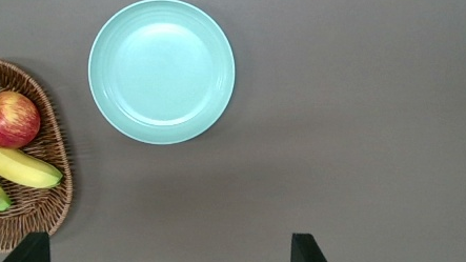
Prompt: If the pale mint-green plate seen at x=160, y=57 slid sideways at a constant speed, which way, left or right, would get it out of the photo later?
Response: Right

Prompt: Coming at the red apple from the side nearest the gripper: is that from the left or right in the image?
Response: Right

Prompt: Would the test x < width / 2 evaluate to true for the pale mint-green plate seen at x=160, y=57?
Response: Yes

